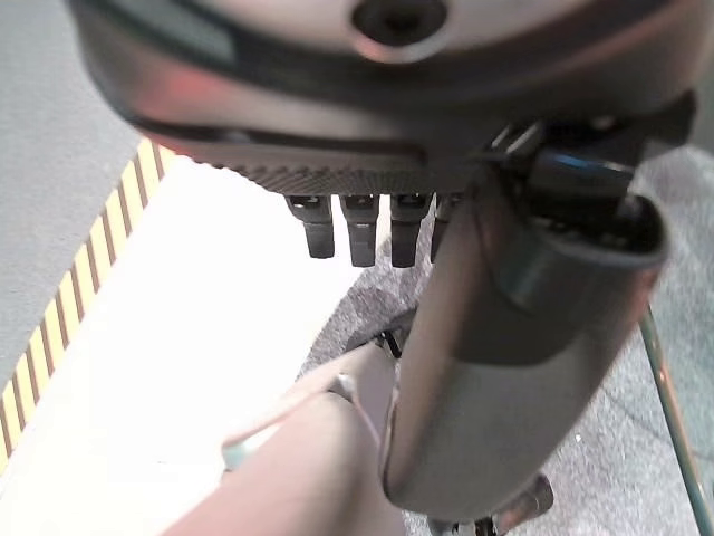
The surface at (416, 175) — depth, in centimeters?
about 7.1 centimeters
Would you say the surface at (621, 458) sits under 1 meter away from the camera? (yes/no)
yes
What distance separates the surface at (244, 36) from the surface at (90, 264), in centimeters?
about 79.3 centimeters
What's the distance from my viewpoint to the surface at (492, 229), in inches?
about 2.4 inches
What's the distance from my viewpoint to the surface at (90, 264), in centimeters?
about 64.2 centimeters
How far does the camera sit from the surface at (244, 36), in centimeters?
about 4.5 centimeters
